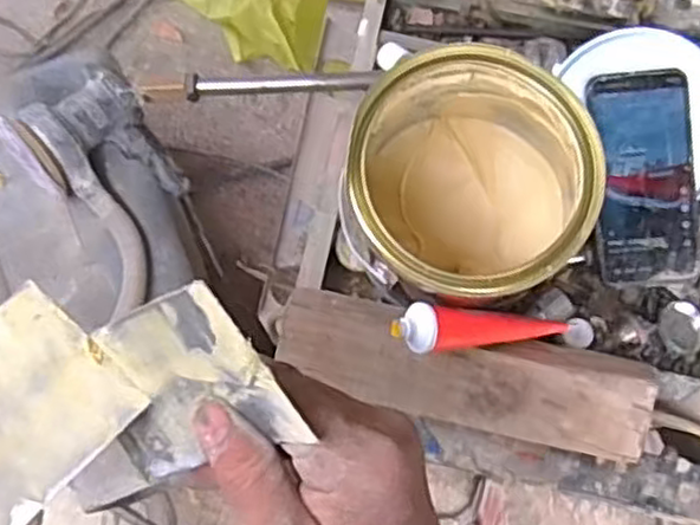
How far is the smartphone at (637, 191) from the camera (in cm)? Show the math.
Opposite edges: (636, 73), (650, 284)
True size across the view: about 16.2 cm
Apparent size = sqrt((650 - 636)^2 + (284 - 73)^2) = 211 px
Focal length: about 820 px
Distance = focal length * true size / apparent size = 820 * 16.2 / 211 = 63.0 cm
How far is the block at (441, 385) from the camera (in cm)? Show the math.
Opposite edges: (279, 332), (651, 419)
True size across the view: about 27.5 cm
Apparent size = sqrt((651 - 279)^2 + (419 - 332)^2) = 382 px
Distance = focal length * true size / apparent size = 820 * 27.5 / 382 = 59.0 cm
